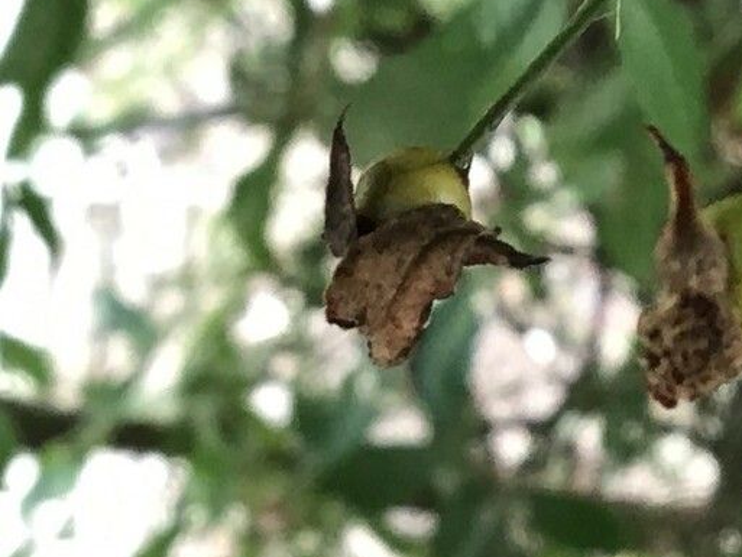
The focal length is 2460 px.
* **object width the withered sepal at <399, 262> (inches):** 0.5
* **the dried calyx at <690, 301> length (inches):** 0.9
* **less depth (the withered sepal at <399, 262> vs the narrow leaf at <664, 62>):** withered sepal
